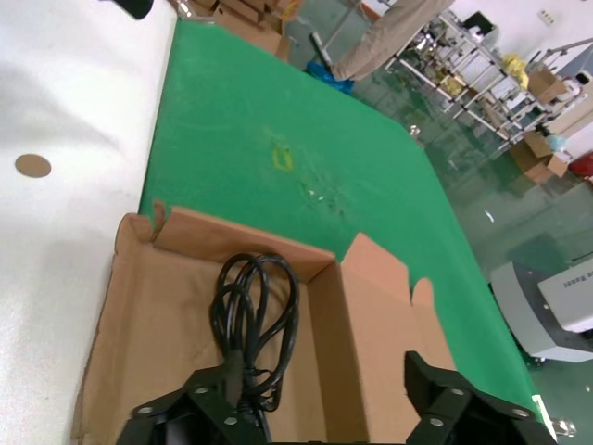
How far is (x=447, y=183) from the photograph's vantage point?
3.128 meters

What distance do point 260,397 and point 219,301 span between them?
0.090 meters

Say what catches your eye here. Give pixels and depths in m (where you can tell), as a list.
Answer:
- box floor (139,342): 0.272 m
- cord (252,311)

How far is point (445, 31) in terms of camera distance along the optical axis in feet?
13.098

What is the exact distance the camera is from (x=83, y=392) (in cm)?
20.6

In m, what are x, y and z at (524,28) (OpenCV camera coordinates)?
(2.752, -2.387, 4.361)

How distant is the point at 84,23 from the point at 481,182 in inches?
148.03

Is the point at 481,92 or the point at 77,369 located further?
the point at 481,92

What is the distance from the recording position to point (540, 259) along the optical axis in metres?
3.223

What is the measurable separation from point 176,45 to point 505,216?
11.662ft

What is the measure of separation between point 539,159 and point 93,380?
5.472 metres

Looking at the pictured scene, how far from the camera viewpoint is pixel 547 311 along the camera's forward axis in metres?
1.971

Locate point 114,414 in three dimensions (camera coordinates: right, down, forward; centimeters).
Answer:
(-12.0, 12.4, 23.5)

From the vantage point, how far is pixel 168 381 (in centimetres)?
27.1

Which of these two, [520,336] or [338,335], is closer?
[338,335]

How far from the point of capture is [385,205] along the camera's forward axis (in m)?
0.615

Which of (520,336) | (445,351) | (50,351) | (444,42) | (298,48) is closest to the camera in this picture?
(50,351)

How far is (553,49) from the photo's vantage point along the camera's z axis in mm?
4547
